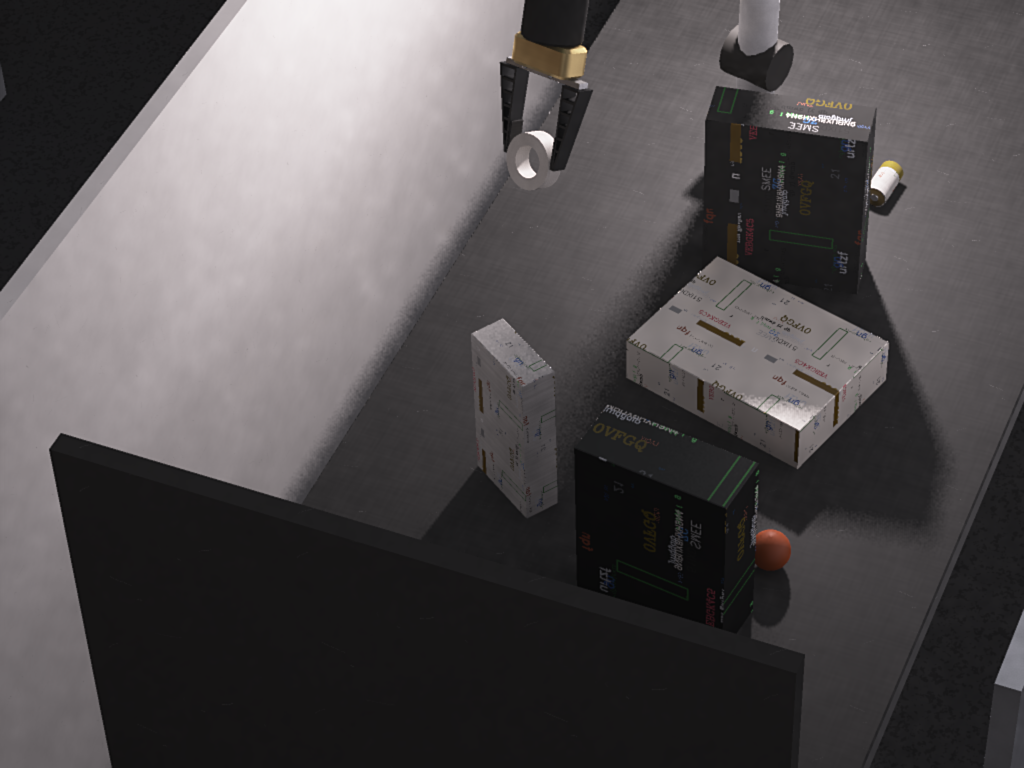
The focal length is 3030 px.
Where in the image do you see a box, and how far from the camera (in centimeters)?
[665,520], 276.8 centimeters

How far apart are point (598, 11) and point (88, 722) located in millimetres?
1730

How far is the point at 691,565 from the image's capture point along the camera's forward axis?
2.790 meters

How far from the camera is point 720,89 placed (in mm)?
3115

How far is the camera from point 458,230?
3.985 meters

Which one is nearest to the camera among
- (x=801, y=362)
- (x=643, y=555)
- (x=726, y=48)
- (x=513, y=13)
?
(x=643, y=555)

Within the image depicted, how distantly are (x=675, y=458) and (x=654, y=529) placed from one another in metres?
0.074

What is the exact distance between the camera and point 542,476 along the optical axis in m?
2.958

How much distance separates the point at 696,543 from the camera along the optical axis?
9.073ft

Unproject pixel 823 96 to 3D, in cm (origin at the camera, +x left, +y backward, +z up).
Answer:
(-35.3, -343.1, 32.6)

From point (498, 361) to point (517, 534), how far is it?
0.193 m

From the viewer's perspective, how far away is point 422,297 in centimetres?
392.1

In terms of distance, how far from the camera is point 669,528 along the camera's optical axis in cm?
277.2

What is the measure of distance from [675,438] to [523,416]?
178 millimetres

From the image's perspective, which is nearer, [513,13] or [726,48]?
[726,48]

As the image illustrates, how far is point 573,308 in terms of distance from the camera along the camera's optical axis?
319.7 centimetres

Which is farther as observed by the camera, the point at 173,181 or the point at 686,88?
the point at 686,88

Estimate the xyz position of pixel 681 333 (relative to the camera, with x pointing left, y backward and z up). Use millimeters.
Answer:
(-173, -3086, 51)
